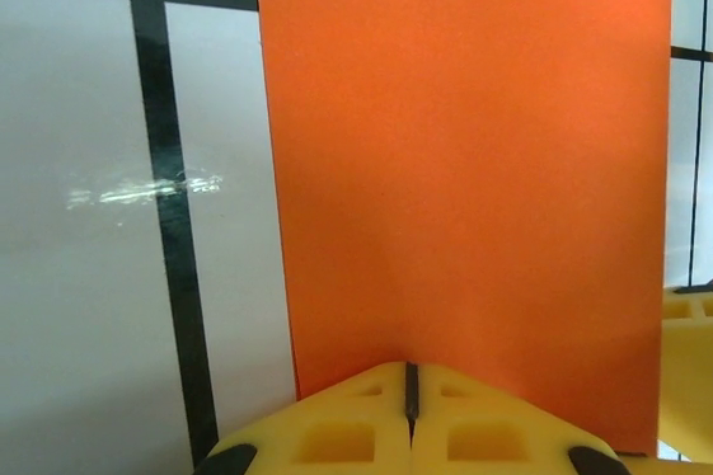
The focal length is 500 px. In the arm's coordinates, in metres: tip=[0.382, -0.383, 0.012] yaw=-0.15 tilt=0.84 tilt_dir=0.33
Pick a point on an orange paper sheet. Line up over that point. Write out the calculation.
Orange paper sheet: pixel (467, 85)
Going straight down, the gripper lands at: (397, 382)
Offset right in the image: about 0.010 m
Offset up in the image: about 0.056 m
Image right, in the arm's axes = (cos(yaw), sin(yaw)) = (cos(-0.15), sin(-0.15)) = (0.989, -0.149)
Image up, in the arm's axes = (-sin(yaw), cos(yaw)) = (0.149, 0.989)
Move = offset right * image right + offset up * image up = 0.010 * (0.989, -0.149) + 0.056 * (0.149, 0.989) = (0.018, 0.054) m
New position = tip + move = (0.382, -0.383) + (0.018, 0.054) = (0.400, -0.329) m
Length of the move = sqrt(0.018^2 + 0.054^2) = 0.057 m
Lined up before the move (within 0.02 m)? 0.057 >= 0.02, so no
